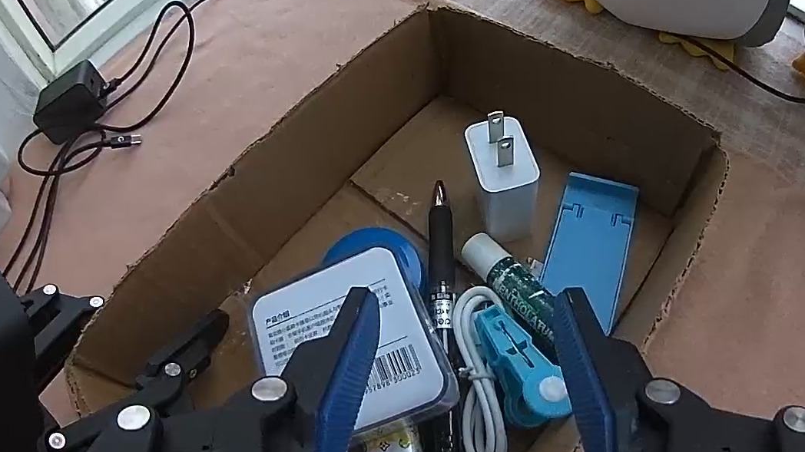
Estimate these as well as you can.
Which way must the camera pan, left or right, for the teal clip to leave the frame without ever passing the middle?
Left.
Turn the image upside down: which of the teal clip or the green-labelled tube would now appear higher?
The teal clip.
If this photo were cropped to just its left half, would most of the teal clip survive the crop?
No.
